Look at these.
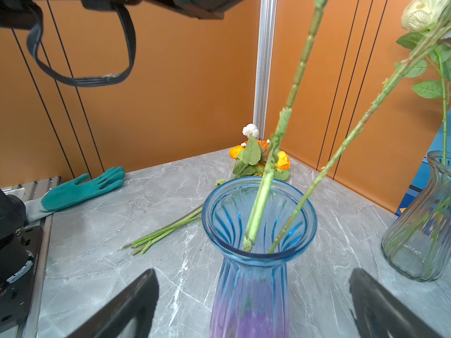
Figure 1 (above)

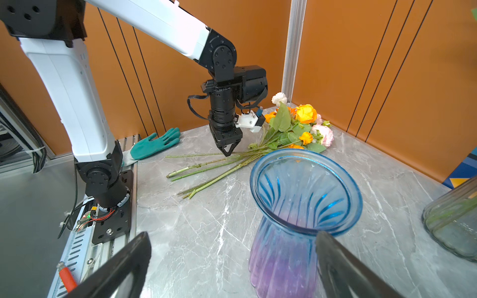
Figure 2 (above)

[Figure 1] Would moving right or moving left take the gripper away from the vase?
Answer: Left.
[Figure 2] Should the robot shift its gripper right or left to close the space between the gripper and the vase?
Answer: Right.
